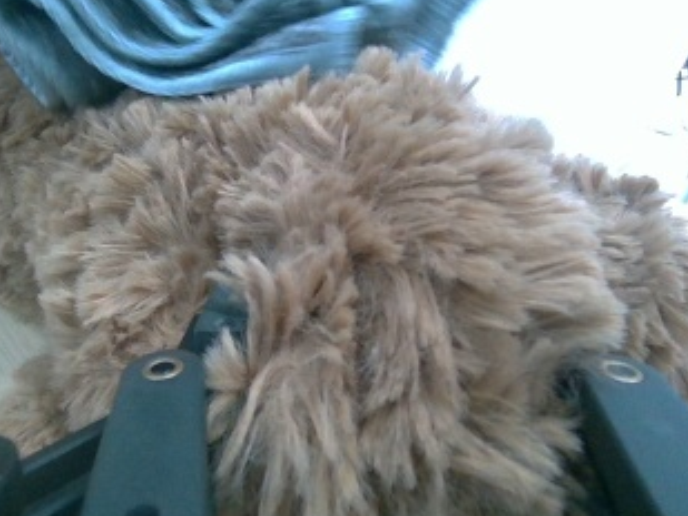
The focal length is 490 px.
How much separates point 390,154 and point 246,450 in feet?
0.172

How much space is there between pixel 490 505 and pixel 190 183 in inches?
2.91

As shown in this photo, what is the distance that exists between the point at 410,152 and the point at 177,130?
4.8cm

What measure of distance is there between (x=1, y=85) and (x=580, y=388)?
171 mm

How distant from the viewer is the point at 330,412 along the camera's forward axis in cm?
6.5

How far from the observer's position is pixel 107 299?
0.089 metres

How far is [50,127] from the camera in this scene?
13.2cm

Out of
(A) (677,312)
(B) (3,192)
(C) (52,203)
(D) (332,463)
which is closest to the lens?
(D) (332,463)

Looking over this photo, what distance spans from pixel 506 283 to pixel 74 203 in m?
0.093

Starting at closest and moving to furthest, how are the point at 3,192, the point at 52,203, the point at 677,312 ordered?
the point at 677,312
the point at 52,203
the point at 3,192

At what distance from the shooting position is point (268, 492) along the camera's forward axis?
61mm

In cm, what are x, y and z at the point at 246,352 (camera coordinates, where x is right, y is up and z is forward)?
(-1.5, -1.4, 7.1)

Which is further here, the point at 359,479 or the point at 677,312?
the point at 677,312

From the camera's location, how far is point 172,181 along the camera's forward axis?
0.307 feet

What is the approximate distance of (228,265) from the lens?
0.079 meters

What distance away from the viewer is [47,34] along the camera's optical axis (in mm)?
115

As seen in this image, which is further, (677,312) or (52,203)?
(52,203)

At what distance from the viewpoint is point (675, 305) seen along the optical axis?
0.086 metres

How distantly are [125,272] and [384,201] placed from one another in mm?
51

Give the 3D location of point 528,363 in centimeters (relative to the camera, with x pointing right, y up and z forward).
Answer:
(2.7, -1.5, 7.1)

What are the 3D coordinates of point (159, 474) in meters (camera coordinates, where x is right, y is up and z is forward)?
(-0.020, -0.024, 0.052)

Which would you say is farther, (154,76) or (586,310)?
(154,76)

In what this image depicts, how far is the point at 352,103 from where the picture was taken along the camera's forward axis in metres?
0.088
